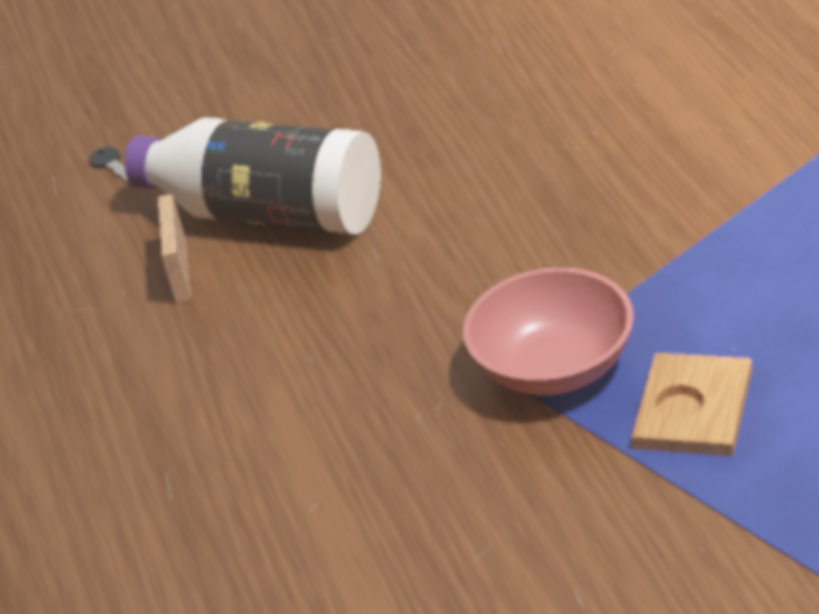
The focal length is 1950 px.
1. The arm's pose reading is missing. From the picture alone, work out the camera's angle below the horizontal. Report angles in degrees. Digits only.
39
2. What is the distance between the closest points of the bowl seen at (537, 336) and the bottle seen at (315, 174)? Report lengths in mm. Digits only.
118
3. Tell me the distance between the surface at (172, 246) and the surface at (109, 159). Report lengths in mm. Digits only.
158
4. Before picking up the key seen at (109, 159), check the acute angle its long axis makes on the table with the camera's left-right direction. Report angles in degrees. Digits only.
46
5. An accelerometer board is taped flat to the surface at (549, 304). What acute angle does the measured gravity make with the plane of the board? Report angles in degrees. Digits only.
38
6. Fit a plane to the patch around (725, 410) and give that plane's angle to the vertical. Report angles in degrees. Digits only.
90
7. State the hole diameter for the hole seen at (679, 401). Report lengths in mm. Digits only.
25
